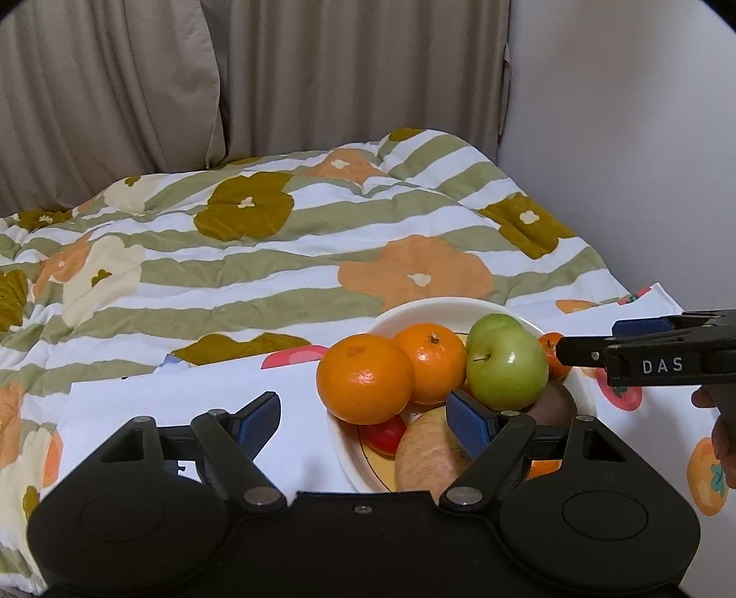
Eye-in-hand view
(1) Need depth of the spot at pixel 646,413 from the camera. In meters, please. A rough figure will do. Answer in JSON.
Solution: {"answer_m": 0.24}
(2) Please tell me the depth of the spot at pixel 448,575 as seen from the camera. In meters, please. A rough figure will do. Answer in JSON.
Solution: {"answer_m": 0.04}
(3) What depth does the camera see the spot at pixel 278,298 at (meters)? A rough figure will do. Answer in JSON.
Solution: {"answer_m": 0.59}
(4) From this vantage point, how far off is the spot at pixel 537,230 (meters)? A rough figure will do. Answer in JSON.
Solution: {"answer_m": 0.72}
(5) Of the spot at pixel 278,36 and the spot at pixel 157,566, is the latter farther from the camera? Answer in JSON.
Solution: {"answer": false}
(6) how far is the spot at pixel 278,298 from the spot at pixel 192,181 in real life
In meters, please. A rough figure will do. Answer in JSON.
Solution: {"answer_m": 0.56}
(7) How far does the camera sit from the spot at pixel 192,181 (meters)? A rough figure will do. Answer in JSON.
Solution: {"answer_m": 0.85}
